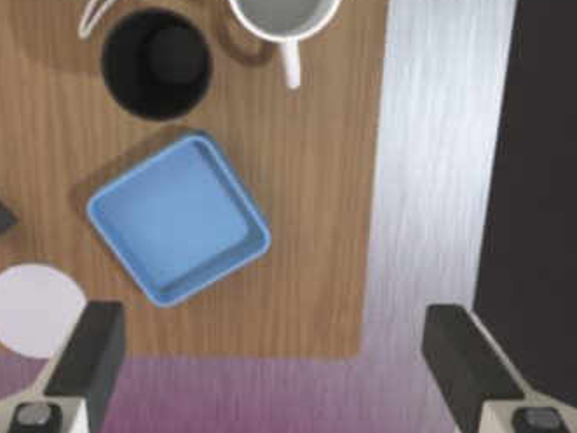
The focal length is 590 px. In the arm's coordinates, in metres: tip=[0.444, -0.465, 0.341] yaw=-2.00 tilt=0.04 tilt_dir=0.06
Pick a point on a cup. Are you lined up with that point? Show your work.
Cup: at (156, 63)
Going straight down, the gripper lands at: (258, 91)
Error right in the picture ≈ -0.086 m
Error up in the picture ≈ 0.022 m
Picture right, in the arm's axes = (cos(yaw), sin(yaw)) = (cos(-2.00), sin(-2.00)) = (-0.416, -0.909)
Picture up, in the arm's axes = (-sin(yaw), cos(yaw)) = (0.909, -0.416)
Move = error right × picture right + error up × picture up = -0.086 × (-0.416, -0.909) + 0.022 × (0.909, -0.416) = (0.056, 0.069) m
New position = tip + move = (0.444, -0.465) + (0.056, 0.069) = (0.500, -0.396) m
Length of the move = √(0.056² + 0.069²) = 0.089 m
Lined up (within 0.02 m)? 0.089 ≥ 0.02, so no
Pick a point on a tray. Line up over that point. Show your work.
Tray: at (180, 219)
Going straight down, the gripper lands at: (258, 91)
Error right in the picture ≈ -0.068 m
Error up in the picture ≈ -0.115 m
Picture right, in the arm's axes = (cos(yaw), sin(yaw)) = (cos(-2.00), sin(-2.00)) = (-0.416, -0.909)
Picture up, in the arm's axes = (-sin(yaw), cos(yaw)) = (0.909, -0.416)
Move = error right × picture right + error up × picture up = -0.068 × (-0.416, -0.909) + (-0.115) × (0.909, -0.416) = (-0.076, 0.110) m
New position = tip + move = (0.444, -0.465) + (-0.076, 0.110) = (0.368, -0.355) m
Length of the move = √((-0.076)² + 0.110²) = 0.134 m
Lined up before the move (within 0.02 m)? 0.134 ≥ 0.02, so no
